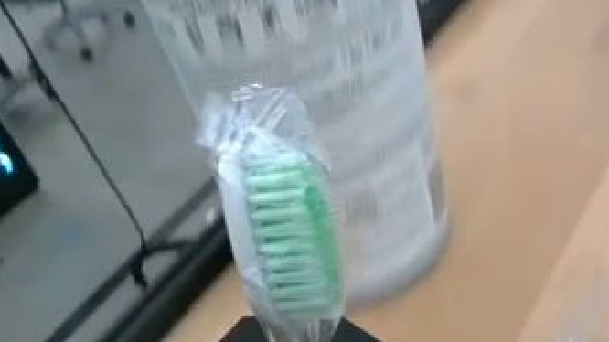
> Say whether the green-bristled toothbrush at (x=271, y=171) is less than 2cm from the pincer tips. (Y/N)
N.
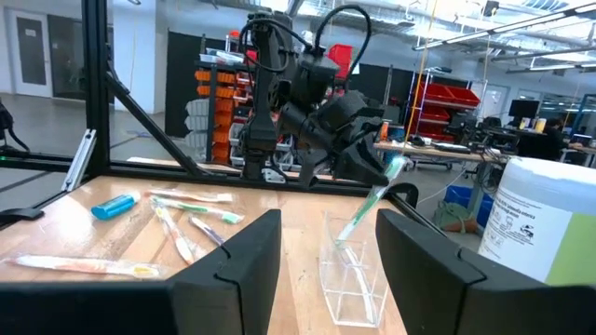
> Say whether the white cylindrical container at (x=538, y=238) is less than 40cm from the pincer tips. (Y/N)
Y.
